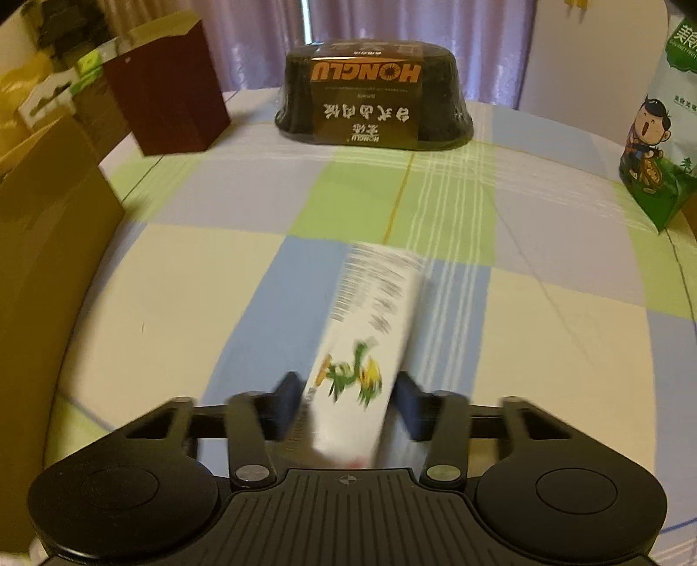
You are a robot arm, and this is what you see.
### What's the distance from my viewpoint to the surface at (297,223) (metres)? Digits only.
0.24

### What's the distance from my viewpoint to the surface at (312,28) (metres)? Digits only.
0.91

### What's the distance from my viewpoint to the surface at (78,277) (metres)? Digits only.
0.21

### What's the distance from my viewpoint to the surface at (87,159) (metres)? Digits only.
0.20

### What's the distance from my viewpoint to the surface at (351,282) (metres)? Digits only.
0.17

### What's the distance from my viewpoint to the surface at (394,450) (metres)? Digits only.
0.15

